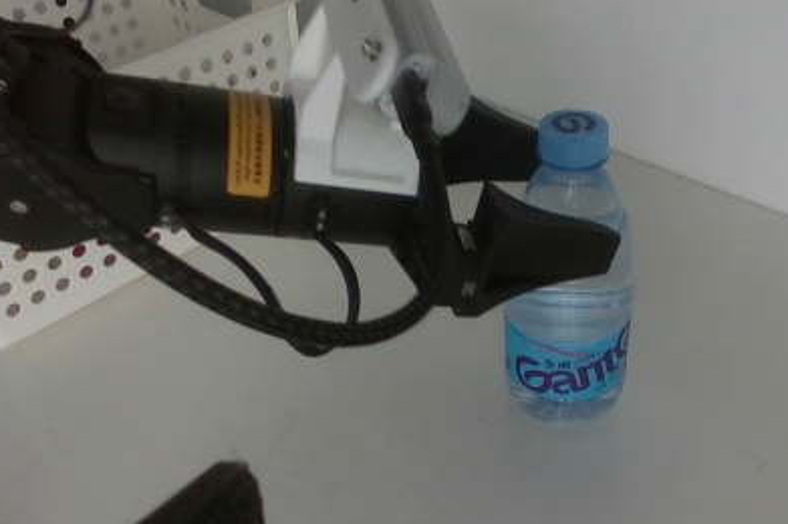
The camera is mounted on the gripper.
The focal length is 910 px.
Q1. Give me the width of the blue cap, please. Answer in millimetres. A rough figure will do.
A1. 30 millimeters

